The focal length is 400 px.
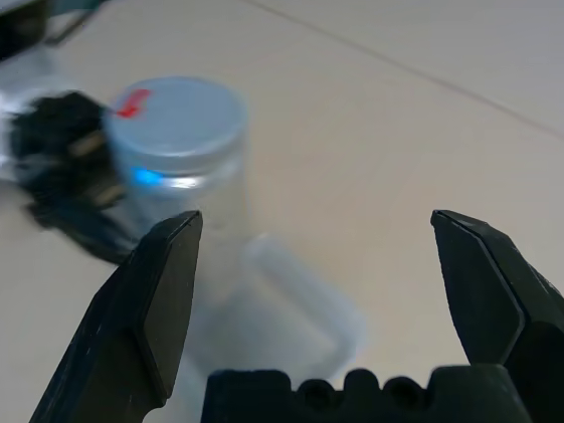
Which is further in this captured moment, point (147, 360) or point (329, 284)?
point (329, 284)

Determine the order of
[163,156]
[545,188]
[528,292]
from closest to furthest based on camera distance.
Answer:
1. [528,292]
2. [163,156]
3. [545,188]

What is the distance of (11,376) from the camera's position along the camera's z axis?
0.296 meters

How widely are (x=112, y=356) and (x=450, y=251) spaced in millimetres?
90

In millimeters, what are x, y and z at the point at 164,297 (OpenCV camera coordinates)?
(-28, 21, 96)

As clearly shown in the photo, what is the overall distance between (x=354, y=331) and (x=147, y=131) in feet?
0.732

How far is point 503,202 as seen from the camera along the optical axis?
1.301 feet

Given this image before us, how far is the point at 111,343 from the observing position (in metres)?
0.079

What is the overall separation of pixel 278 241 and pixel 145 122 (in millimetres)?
225

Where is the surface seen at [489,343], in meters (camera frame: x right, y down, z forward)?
(0.047, 0.030, 0.090)

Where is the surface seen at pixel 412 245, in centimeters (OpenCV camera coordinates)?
(12.0, 3.1, 36.4)

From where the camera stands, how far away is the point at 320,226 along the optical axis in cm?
38.6

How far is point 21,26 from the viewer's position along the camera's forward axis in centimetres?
17.7

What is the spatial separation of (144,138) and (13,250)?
30.4 centimetres

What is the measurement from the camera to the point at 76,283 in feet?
1.153

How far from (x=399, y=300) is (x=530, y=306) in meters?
0.256

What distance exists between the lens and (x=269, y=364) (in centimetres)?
29.5

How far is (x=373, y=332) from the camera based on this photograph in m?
0.308

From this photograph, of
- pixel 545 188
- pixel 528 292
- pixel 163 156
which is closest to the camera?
pixel 528 292

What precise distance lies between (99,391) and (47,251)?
35.7 cm

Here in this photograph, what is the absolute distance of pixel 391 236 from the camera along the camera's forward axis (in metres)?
0.373

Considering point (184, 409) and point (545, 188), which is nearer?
point (184, 409)

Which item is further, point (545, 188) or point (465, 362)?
point (545, 188)
